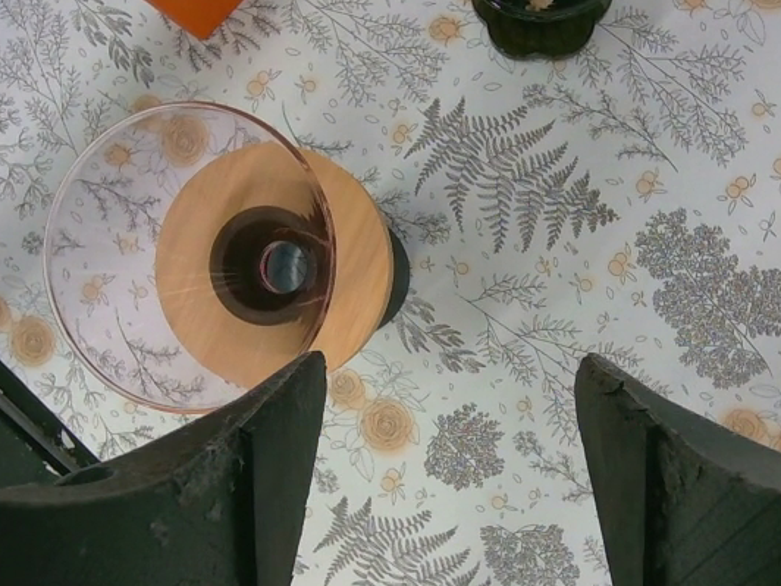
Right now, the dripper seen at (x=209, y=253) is 178 millimeters from the gripper tips.
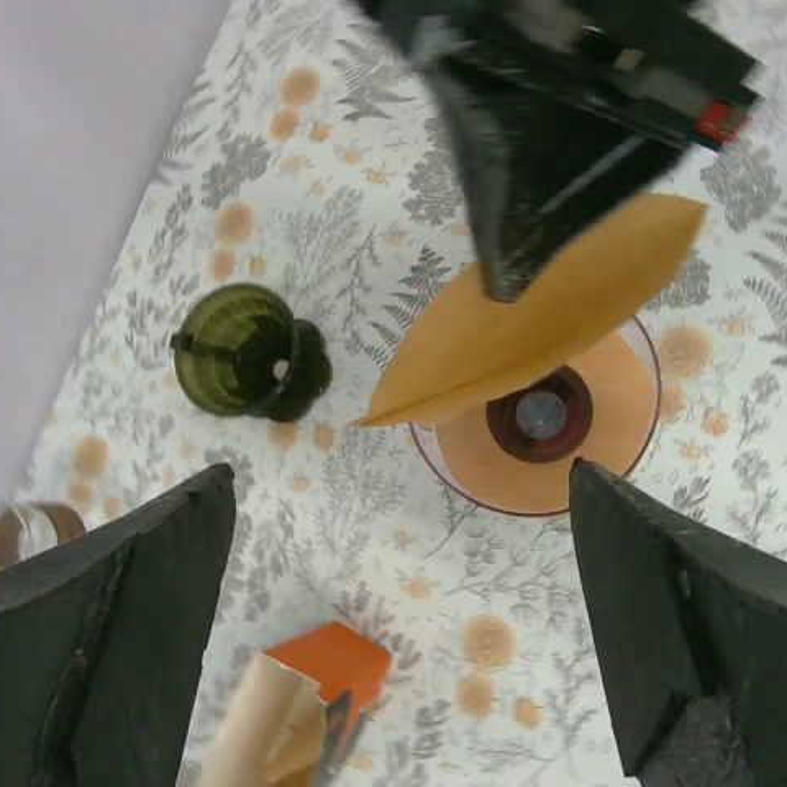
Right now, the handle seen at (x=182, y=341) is 406 millimeters from the gripper tips.
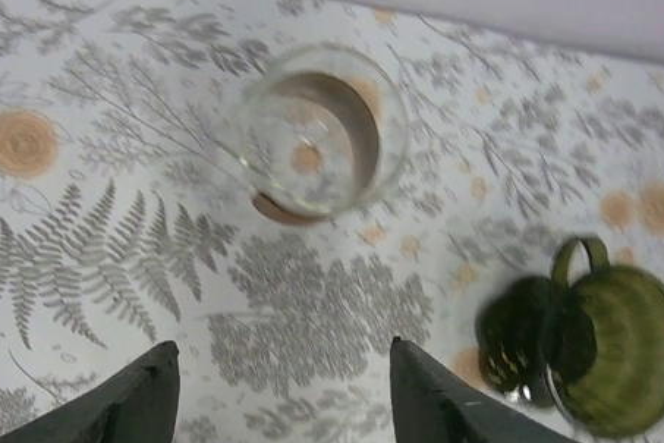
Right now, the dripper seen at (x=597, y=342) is 327 millimeters from the gripper tips.
